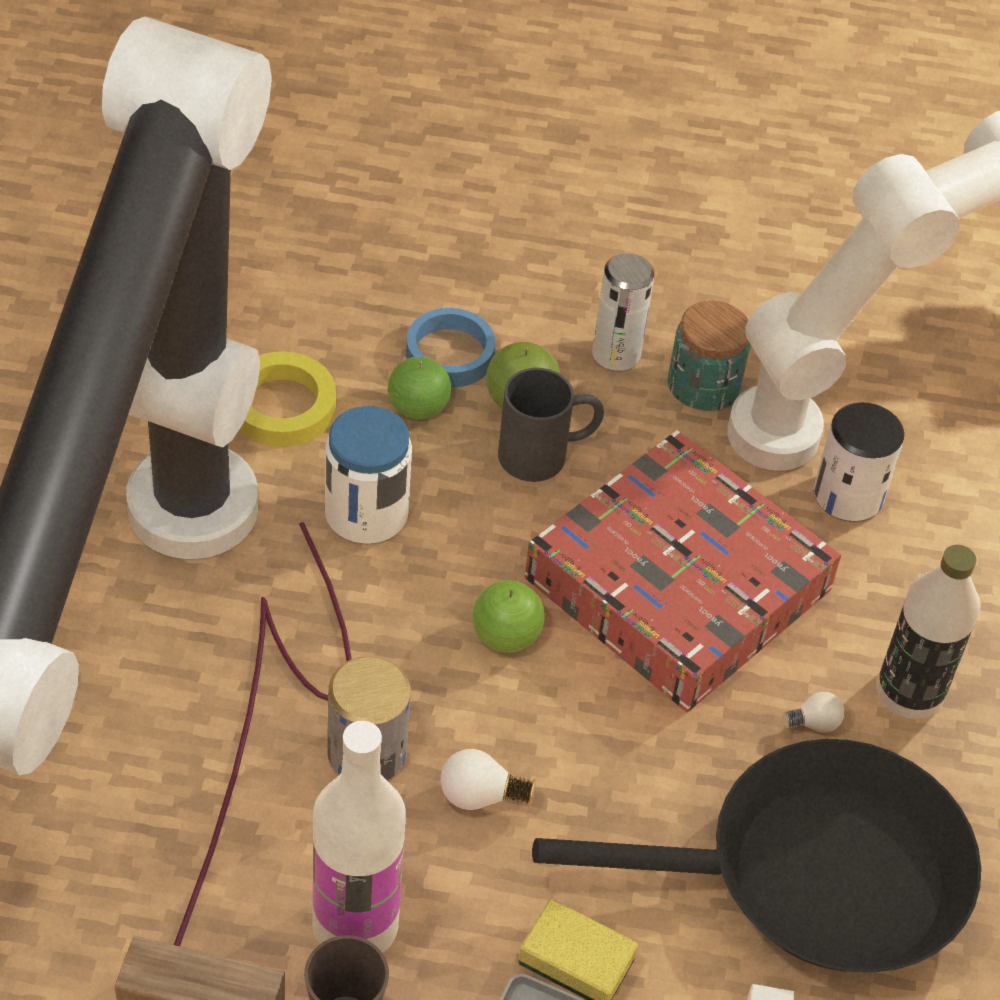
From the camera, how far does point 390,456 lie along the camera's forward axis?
7.064 feet

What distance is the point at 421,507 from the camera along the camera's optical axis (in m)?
2.276

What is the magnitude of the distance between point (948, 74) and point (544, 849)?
1.281m

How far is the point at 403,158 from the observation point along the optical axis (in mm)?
2604

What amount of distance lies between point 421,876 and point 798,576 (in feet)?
1.574

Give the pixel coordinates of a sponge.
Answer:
(577, 952)

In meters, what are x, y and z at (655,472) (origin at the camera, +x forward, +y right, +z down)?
(2.248, 0.157, -0.028)

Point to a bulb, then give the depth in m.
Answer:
[816, 713], 2.108 m

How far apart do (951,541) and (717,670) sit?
330 millimetres

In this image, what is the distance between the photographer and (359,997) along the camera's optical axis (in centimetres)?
191.8

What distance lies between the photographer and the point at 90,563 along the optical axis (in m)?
2.202

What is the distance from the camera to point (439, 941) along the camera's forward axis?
1.966m

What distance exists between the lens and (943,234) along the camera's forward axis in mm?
2139

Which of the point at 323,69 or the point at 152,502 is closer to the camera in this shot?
the point at 152,502

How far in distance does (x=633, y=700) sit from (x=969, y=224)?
805 millimetres

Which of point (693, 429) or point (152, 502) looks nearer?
point (152, 502)

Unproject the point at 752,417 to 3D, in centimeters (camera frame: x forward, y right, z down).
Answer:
(233.5, 26.5, -8.7)

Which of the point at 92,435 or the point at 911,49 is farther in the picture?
the point at 911,49

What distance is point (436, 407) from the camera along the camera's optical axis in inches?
91.32
